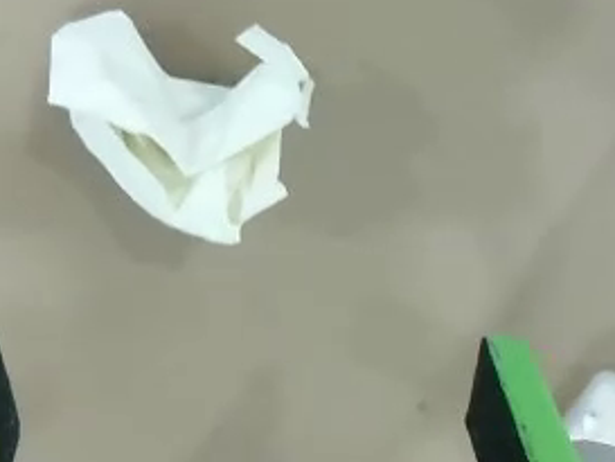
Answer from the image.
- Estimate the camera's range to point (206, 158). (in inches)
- Maybe 7.1 in.
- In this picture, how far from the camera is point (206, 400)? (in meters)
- The camera is 0.241 m from point (206, 400).
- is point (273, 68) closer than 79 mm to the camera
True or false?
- False
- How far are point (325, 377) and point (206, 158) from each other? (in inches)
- Approximately 3.6 in.
